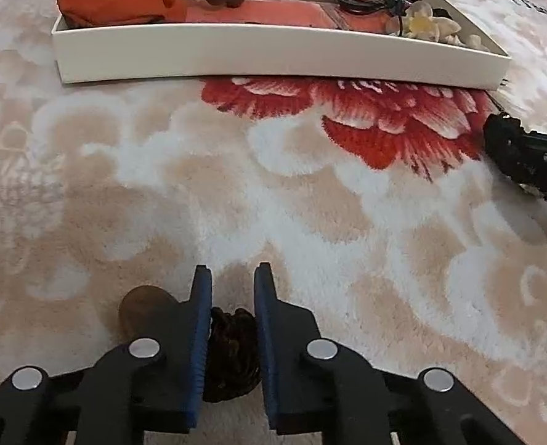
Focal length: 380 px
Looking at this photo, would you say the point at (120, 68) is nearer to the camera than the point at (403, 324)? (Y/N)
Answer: N
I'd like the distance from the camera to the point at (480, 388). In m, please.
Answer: 0.123 m
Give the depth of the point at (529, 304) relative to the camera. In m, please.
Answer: 0.150 m
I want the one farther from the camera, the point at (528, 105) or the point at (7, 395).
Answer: the point at (528, 105)
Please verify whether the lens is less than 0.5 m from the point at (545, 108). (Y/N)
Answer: Y
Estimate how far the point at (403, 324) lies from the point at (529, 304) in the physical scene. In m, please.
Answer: 0.073 m
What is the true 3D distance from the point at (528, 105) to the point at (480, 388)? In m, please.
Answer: 0.267 m
